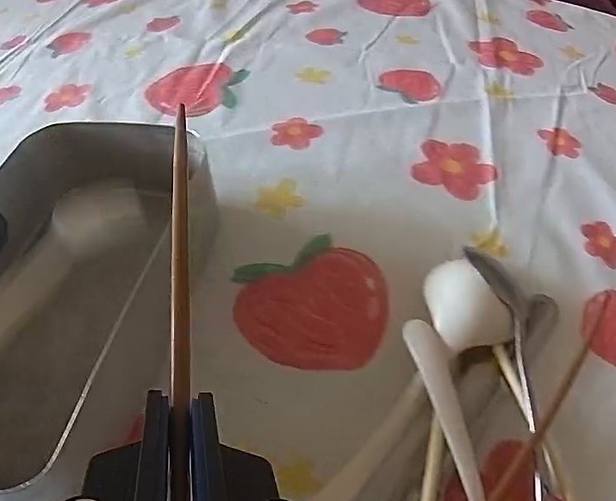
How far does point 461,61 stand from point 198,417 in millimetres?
407

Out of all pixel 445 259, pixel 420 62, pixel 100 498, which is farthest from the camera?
pixel 420 62

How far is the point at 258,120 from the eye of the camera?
1.219 ft

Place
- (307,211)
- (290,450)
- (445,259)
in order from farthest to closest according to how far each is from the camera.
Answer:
(307,211) → (445,259) → (290,450)

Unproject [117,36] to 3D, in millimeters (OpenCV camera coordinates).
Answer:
(-184, -222, 487)

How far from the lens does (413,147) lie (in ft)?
1.146

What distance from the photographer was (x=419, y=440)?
221 mm

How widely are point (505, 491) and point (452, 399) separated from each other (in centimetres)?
4.8

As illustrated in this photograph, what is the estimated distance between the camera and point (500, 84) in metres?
0.403

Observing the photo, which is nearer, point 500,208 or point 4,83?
point 500,208

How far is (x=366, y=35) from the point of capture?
1.492 feet

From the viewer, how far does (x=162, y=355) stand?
24.2 centimetres

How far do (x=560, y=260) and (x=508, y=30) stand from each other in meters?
0.293

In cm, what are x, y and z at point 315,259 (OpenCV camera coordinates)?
(0.4, 0.5, 28.7)

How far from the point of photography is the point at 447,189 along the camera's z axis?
0.323m

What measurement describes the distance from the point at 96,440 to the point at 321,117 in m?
0.267

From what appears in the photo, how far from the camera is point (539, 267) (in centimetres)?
28.2

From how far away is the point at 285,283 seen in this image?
278 millimetres

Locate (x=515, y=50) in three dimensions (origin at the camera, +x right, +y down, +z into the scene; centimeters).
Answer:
(20.1, -18.2, 44.4)

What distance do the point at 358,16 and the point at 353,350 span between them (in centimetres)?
35.9

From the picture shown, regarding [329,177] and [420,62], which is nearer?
[329,177]

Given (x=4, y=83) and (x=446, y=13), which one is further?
(x=446, y=13)
